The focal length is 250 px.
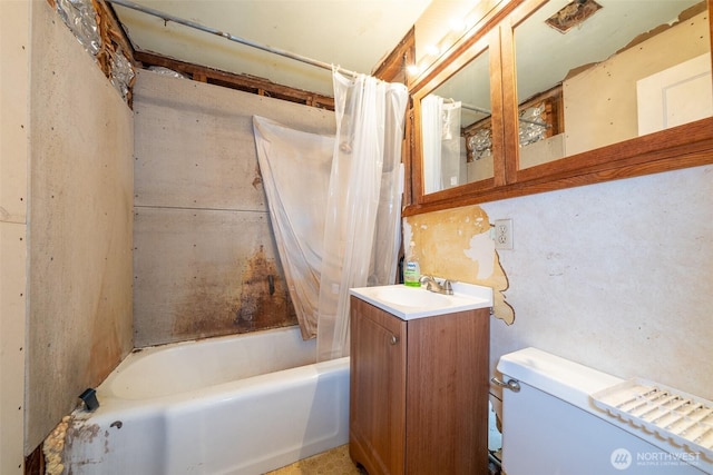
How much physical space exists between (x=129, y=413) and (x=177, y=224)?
3.79 feet

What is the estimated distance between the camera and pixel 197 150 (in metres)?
1.78

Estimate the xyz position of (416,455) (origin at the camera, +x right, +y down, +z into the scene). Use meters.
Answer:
(0.21, 0.76, 0.85)

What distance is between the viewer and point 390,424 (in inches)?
35.9

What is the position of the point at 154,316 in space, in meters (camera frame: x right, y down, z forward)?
(-1.36, 0.53, 1.66)

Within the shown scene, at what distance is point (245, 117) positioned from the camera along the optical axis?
1.90 m

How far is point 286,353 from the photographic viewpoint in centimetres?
187

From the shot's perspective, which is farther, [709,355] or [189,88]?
[189,88]

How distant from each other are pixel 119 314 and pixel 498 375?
6.51 feet

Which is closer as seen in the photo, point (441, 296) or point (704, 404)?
point (704, 404)

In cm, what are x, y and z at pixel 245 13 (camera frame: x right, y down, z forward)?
(-63, -128, 140)

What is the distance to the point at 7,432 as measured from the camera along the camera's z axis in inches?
27.4

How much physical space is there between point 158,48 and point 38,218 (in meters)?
1.53

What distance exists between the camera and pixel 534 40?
966 mm

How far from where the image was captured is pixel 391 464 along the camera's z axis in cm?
90

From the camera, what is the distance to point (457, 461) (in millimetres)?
930

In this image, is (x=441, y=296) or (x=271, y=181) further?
(x=271, y=181)

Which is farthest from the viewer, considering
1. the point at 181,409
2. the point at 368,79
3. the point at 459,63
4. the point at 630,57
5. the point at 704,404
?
the point at 368,79

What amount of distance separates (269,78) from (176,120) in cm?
77

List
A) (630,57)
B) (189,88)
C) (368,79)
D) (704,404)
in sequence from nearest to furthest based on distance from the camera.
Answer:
(704,404)
(630,57)
(368,79)
(189,88)

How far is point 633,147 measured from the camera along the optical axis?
0.68 metres

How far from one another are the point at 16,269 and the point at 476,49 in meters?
1.87

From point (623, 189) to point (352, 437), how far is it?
1.42m
